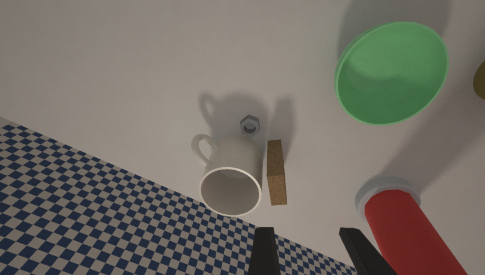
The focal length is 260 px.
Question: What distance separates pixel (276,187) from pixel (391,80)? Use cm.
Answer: 19.3 cm

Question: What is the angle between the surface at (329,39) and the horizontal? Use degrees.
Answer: 0°

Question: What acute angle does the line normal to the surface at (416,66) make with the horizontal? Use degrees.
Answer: 36°

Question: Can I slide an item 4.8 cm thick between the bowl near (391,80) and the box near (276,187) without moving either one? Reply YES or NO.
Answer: YES

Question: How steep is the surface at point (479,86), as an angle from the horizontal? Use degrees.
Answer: 90°

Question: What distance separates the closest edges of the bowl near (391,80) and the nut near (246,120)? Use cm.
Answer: 10.6 cm

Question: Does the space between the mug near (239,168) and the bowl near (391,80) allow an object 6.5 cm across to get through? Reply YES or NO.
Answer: YES

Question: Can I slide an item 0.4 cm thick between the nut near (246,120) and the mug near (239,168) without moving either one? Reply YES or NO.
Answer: YES

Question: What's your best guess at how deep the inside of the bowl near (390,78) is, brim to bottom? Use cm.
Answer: 4.9 cm

